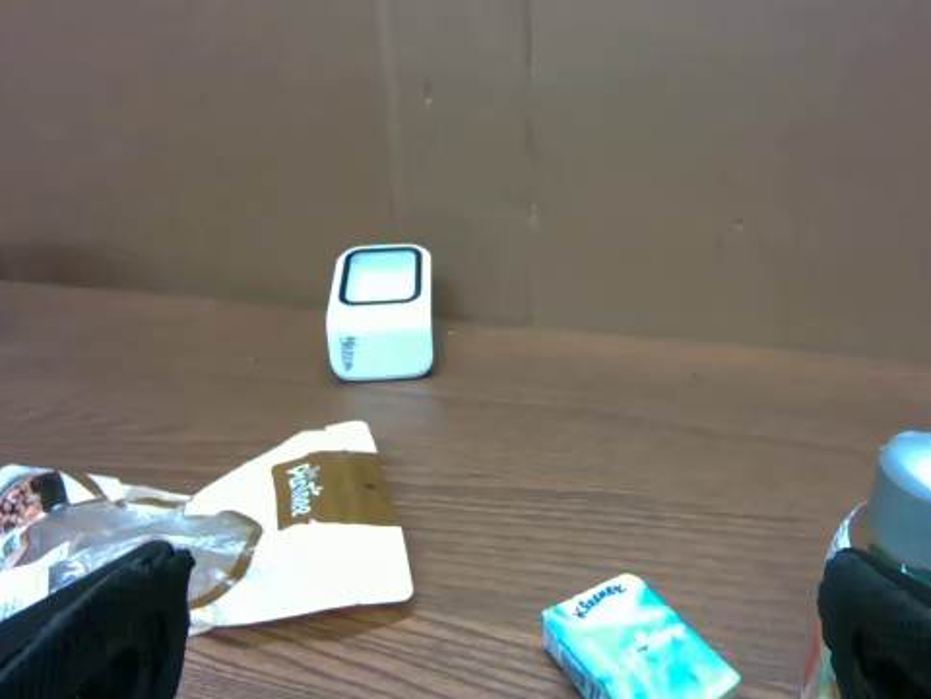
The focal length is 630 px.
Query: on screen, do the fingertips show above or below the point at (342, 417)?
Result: below
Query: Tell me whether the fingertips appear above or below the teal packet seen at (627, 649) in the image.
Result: above
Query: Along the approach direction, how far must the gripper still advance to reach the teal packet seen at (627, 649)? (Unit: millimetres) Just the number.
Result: 117
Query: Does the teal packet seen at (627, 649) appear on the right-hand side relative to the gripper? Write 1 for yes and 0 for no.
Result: 1
